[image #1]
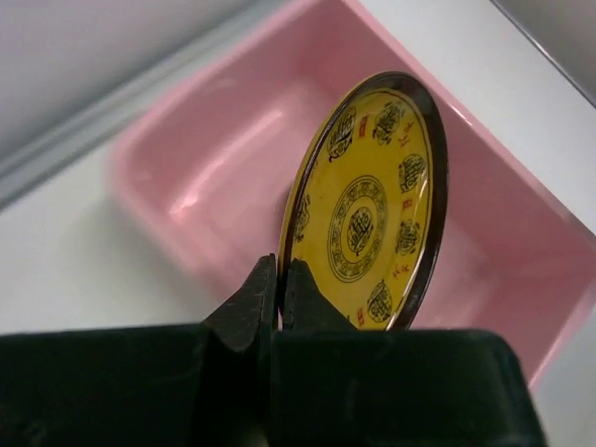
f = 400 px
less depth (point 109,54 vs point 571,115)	point 109,54
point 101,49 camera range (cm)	45.4
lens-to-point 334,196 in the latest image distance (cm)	18.7
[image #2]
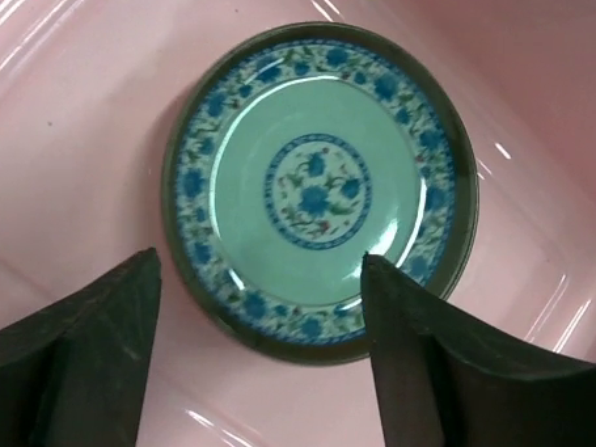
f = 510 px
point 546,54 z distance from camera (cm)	24.2
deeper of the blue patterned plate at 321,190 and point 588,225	point 588,225
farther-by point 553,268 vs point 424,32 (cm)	5.1
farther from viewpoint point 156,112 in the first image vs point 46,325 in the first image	point 46,325 in the first image
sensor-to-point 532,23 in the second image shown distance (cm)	23.3
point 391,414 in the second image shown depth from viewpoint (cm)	11.4
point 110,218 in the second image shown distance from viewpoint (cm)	23.5
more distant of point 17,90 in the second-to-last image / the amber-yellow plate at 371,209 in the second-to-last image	point 17,90 in the second-to-last image
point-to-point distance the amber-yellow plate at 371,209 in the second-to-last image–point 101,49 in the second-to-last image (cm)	40.7
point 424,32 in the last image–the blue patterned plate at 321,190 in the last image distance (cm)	10.8
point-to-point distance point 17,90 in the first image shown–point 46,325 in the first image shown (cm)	24.8
